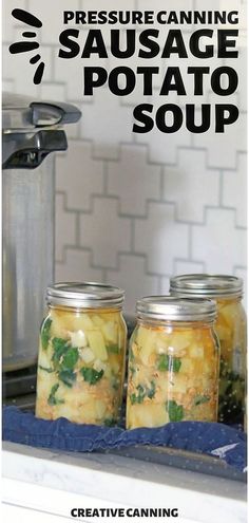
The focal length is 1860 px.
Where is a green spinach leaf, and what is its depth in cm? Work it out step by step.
Position in the image: (45, 333)
Endpoints: (44, 350), (48, 318)
Span in pixels = √((48 − 44)² + (350 − 318)²) = 32 px
True span ≈ 3.7 cm
Depth = focal length × true span / span in pixels = 1860 × 3.7 / 32 = 215.1 cm
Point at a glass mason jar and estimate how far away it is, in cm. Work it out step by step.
Position in the image: (225, 334)
Endpoints: (210, 275), (242, 424)
Span in pixels = √((242 − 210)² + (424 − 275)²) = 152 px
True span ≈ 17.8 cm
Depth = focal length × true span / span in pixels = 1860 × 17.8 / 152 = 217.8 cm
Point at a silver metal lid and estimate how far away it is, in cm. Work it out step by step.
Position in the image: (176, 309)
Endpoints: (136, 306), (215, 311)
Span in pixels = √((215 − 136)² + (311 − 306)²) = 79 px
True span ≈ 8.8 cm
Depth = focal length × true span / span in pixels = 1860 × 8.8 / 79 = 207.2 cm
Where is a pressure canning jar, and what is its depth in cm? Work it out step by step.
Position in the image: (81, 354)
Endpoints: (78, 423), (85, 283)
Span in pixels = √((85 − 78)² + (423 − 283)²) = 140 px
True span ≈ 15.9 cm
Depth = focal length × true span / span in pixels = 1860 × 15.9 / 140 = 211.2 cm
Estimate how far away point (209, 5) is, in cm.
248.7
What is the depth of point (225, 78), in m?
2.49
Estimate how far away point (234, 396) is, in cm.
218.0
